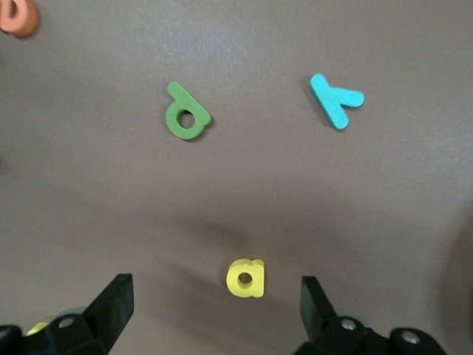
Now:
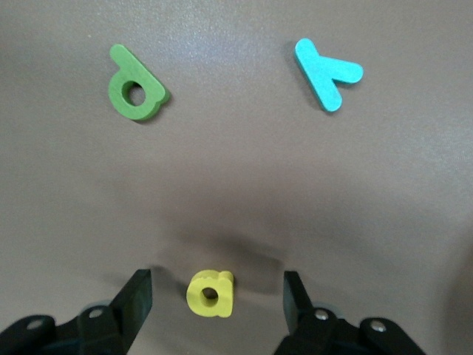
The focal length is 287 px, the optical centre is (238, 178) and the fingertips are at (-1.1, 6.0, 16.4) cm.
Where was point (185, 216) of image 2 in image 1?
[224, 215]
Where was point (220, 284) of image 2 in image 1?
[254, 269]
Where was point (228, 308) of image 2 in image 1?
[261, 289]
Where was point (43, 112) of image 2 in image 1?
[112, 134]
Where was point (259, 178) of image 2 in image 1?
[283, 183]
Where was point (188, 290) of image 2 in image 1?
[228, 275]
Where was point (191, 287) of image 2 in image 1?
[230, 272]
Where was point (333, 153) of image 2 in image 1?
[343, 161]
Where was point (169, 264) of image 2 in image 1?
[212, 254]
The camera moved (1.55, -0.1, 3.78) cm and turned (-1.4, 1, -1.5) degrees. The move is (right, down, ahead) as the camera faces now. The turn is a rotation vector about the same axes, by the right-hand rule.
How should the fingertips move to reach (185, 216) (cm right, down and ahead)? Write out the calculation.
In image 1: (224, 215)
Lens distortion: small
With the camera's turn undone = (224, 215) rotated by (1.4, -1, 1.5) degrees = (218, 207)
Parallax in x = 218 - 185 = 33 px
Pixels from centre = 218 - 238 = -20 px
Depth = (focal length * move right - pixels from centre * move ahead) / parallax = (287 * 1.55 - (-20) * 3.78) / 33 = (444.85 - (-75.6)) / 33 = 520.45 / 33 = 15.8 cm
Right of the camera = (x - centre x) * depth / focal length = (185 - 238) * 15.8 / 287 = -2.9 cm
Down from the camera = (y - centre y) * depth / focal length = (216 - 178) * 15.8 / 287 = 2.1 cm
From the fingertips = (right, down, depth) - fingertips = (-2.9, 2.1, 15.8) - (-1.1, 6.0, 16.4) = (-1.8, -3.9, -0.6) cm
Would closing now pinch that exact spot? no
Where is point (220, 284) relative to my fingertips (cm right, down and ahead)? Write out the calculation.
In image 1: (254, 269)
Lens distortion: small
With the camera's turn undone = (254, 269) rotated by (1.4, -1, 1.5) degrees = (247, 262)
Parallax in x = 247 - 220 = 27 px
Pixels from centre = 247 - 238 = 9 px
Depth = (focal length * move right - pixels from centre * move ahead) / parallax = (287 * 1.55 - 9 * 3.78) / 27 = (444.85 - 34.02) / 27 = 410.83 / 27 = 15.2 cm
Right of the camera = (x - centre x) * depth / focal length = (220 - 238) * 15.2 / 287 = -1.0 cm
Down from the camera = (y - centre y) * depth / focal length = (284 - 178) * 15.2 / 287 = 5.6 cm
From the fingertips = (right, down, depth) - fingertips = (-1.0, 5.6, 15.2) - (-1.1, 6.0, 16.4) = (0.1, -0.4, -1.2) cm
Would closing now pinch that exact spot? yes
